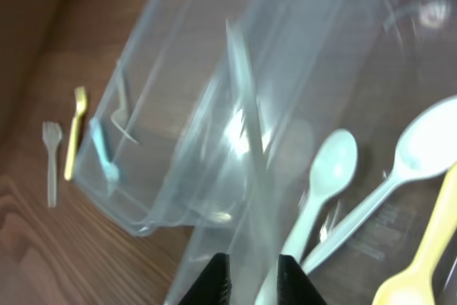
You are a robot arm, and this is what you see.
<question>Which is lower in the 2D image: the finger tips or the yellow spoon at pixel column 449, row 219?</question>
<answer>The finger tips.</answer>
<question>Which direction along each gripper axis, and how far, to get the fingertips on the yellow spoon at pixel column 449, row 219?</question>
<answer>12.0 cm to the right, then 4.1 cm down, then 8.3 cm forward.</answer>
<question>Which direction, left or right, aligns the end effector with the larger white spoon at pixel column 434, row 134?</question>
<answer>Right.</answer>
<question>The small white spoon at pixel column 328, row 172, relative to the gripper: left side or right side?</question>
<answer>Right.</answer>
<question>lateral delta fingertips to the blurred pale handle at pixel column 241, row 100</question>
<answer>1.4 cm to the left.</answer>
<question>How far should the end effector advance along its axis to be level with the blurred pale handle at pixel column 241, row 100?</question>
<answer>24.1 cm.</answer>
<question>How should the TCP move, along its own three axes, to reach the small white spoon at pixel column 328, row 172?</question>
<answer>5.9 cm to the right, then 4.0 cm down, then 14.4 cm forward.</answer>
